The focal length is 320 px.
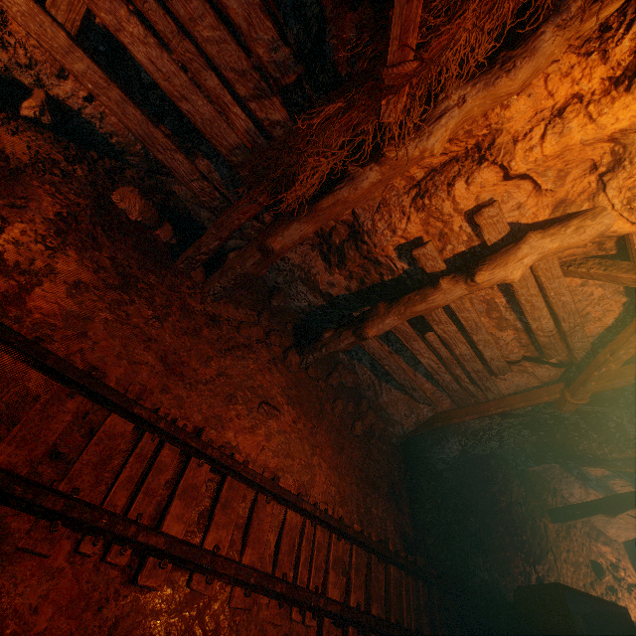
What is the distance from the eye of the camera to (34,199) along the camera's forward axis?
2.71m

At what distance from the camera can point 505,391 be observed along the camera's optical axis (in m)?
5.19

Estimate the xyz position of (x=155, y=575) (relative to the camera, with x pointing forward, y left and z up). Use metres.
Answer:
(2.23, 1.14, -1.81)

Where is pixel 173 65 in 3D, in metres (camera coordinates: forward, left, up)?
(2.57, 1.17, 2.04)

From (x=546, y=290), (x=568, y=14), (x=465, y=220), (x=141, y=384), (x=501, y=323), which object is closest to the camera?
(x=568, y=14)

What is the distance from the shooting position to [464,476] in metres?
6.88

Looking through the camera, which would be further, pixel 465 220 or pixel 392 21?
pixel 465 220

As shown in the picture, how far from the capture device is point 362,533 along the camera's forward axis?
4.00m

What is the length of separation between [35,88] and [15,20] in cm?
62

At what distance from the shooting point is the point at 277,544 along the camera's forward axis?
3133 millimetres

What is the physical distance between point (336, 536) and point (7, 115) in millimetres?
5330

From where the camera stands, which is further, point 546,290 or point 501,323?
point 501,323

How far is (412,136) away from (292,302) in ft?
9.69

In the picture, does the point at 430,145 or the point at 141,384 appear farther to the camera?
the point at 141,384

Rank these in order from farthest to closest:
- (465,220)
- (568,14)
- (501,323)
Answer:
(501,323), (465,220), (568,14)

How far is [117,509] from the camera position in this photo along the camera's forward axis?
7.30 ft

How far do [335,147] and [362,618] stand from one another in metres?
4.65

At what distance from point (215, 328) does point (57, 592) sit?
7.94ft

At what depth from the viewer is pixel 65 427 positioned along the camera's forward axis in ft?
7.18

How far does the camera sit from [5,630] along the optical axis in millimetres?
1692

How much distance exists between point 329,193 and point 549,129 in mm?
1762

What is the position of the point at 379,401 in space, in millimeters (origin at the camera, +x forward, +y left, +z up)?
(5707, -1097, -1507)

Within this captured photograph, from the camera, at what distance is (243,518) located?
3.01 m
